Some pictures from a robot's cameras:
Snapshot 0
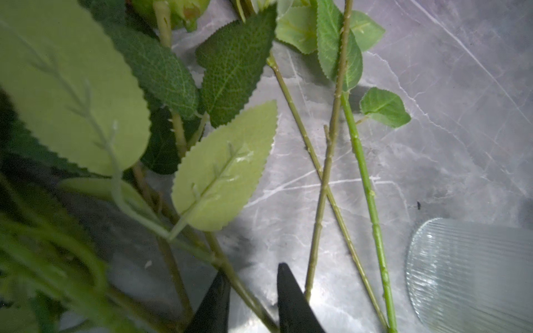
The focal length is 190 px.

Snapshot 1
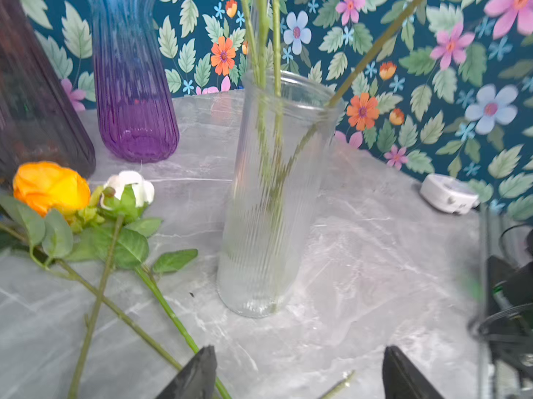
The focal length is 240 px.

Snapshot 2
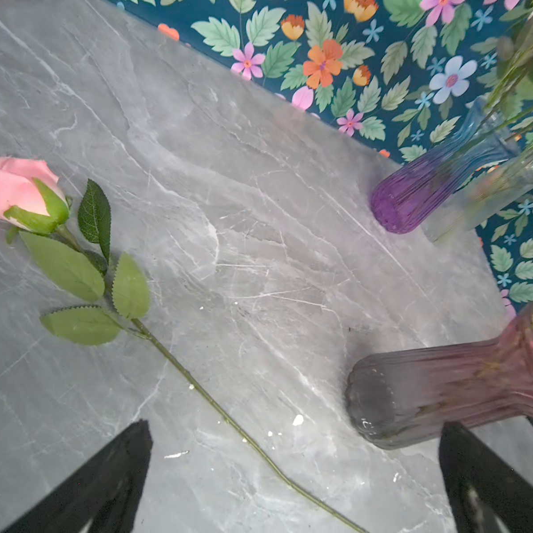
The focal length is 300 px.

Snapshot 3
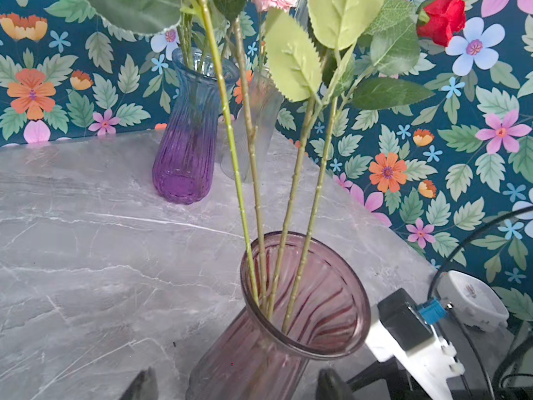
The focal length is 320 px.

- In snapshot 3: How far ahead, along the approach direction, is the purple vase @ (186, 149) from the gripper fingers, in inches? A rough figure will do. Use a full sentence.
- Ignoring sideways offset, the purple vase @ (186, 149) is ahead of the fingertips along the tool axis by 17 inches.
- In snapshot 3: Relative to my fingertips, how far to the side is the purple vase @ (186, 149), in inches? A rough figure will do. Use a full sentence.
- The side offset from the fingertips to the purple vase @ (186, 149) works out to 3 inches left.
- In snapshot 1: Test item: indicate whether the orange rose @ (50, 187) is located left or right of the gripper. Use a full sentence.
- To grasp the orange rose @ (50, 187), the jaws have to slide left.
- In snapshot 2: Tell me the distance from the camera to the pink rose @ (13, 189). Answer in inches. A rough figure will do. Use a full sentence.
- Measured from the camera, the pink rose @ (13, 189) is 9 inches away.
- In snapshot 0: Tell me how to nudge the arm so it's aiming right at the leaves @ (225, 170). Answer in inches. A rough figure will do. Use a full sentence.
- Getting the TCP in line with the leaves @ (225, 170) takes 0 inches left and 2 inches up.
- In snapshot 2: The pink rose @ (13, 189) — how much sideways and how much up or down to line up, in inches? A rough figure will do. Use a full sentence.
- Centering the claw on the pink rose @ (13, 189) means moving it 9 inches left and 1 inch up.
